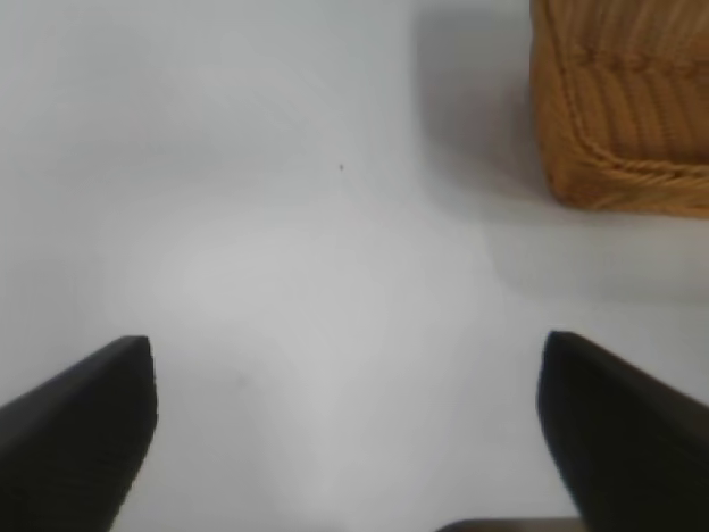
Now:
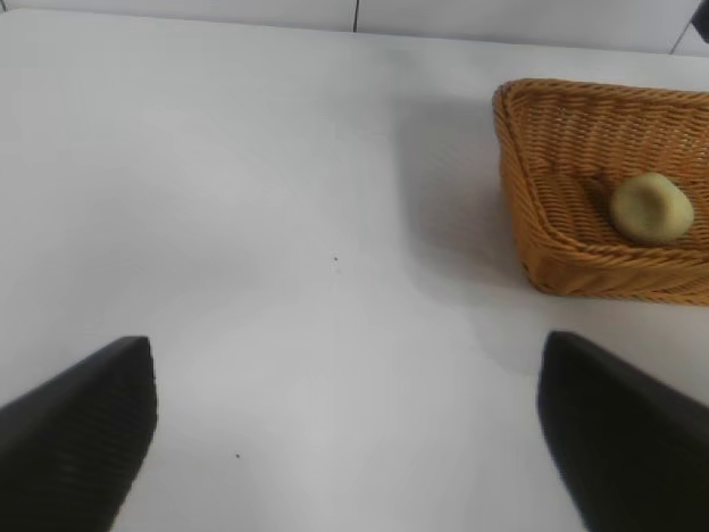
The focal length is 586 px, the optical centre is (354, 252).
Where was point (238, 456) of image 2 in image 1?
[241, 379]
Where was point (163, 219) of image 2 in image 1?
[151, 121]
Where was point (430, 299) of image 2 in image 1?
[443, 213]
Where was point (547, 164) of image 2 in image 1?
[583, 52]
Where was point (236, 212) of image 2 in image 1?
[232, 111]
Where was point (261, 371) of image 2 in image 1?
[262, 291]
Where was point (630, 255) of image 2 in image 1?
[672, 173]
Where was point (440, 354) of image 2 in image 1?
[452, 273]
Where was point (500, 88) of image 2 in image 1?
out of view
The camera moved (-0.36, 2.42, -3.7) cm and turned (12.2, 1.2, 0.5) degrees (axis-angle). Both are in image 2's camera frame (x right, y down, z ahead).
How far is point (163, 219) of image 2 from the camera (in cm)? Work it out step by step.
Match in image 1: (151, 121)
Lens distortion: small
With the camera's turn undone = (151, 121) rotated by (-12.2, -1.2, -0.5) degrees = (142, 249)
Parallax in y = 249 − 219 = 30 px
Pixels from centre = 249 − 252 = -3 px
Depth = (focal length × move down − pixels from centre × move ahead) / parallax = (586 × 2.42 − (-3) × (-3.7)) / 30 = (1418.12 − 11.1) / 30 = 1407.02 / 30 = 46.9 cm
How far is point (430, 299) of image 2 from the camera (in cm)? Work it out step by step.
Match in image 1: (443, 213)
Lens distortion: small
With the camera's turn undone = (443, 213) rotated by (-12.2, -1.2, -0.5) degrees = (431, 338)
Parallax in y = 338 − 299 = 39 px
Pixels from centre = 338 − 252 = 86 px
Depth = (focal length × move down − pixels from centre × move ahead) / parallax = (586 × 2.42 − 86 × (-3.7)) / 39 = (1418.12 − (-318.2)) / 39 = 1736.32 / 39 = 44.5 cm
